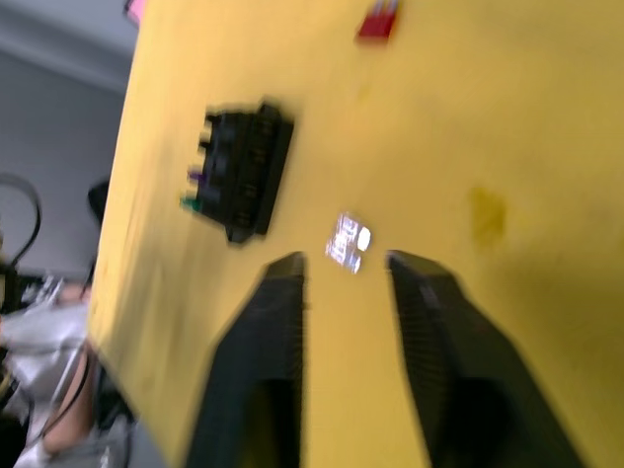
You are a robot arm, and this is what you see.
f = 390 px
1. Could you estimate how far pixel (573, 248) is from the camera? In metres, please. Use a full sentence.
The camera's distance to pixel (573, 248) comes out to 0.095 meters.
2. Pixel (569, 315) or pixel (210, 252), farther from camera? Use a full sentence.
When pixel (569, 315) and pixel (210, 252) are compared by camera distance, the farther is pixel (210, 252).
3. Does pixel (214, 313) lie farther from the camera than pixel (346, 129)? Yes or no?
yes
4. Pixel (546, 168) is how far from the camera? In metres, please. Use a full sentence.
The camera's distance to pixel (546, 168) comes out to 0.103 meters.
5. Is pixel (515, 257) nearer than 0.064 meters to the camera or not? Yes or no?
no
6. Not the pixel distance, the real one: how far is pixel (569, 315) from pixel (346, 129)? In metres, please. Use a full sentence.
Measured point to point, pixel (569, 315) and pixel (346, 129) are 0.113 meters apart.
